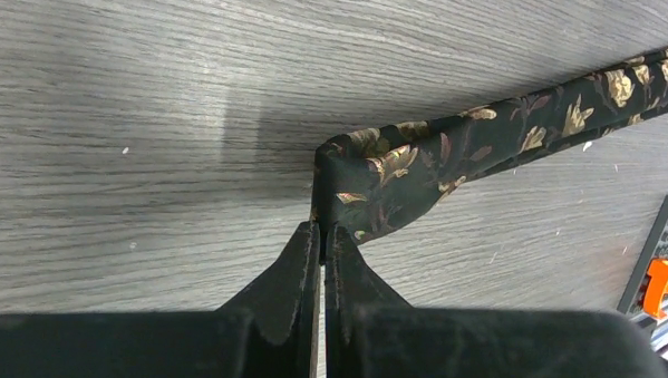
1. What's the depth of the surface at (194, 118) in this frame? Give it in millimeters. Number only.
142
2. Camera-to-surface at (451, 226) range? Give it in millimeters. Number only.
249
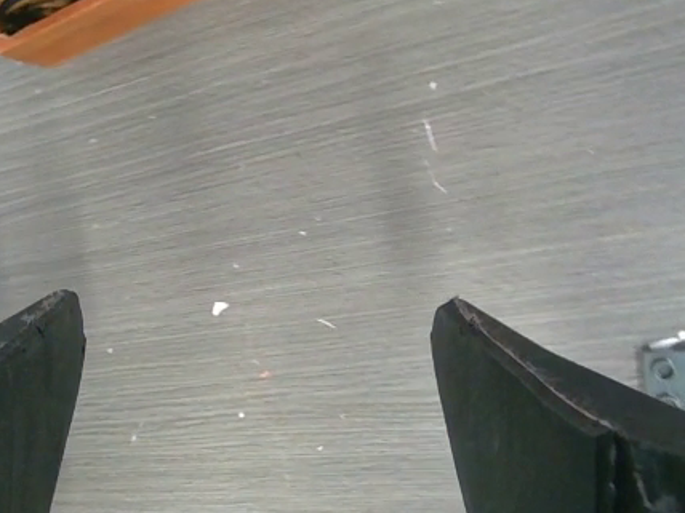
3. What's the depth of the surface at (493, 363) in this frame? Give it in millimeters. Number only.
114
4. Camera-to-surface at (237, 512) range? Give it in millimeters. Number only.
407
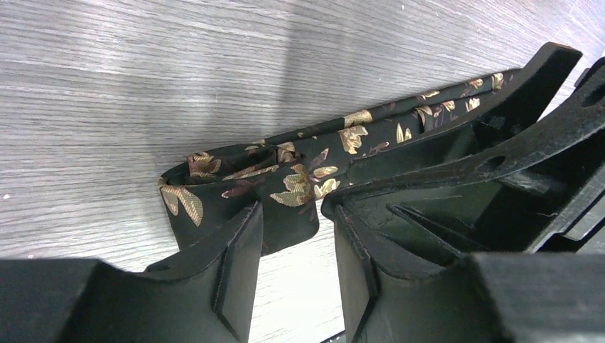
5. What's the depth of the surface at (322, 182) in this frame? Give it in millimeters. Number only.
210
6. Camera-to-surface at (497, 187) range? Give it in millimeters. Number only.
114
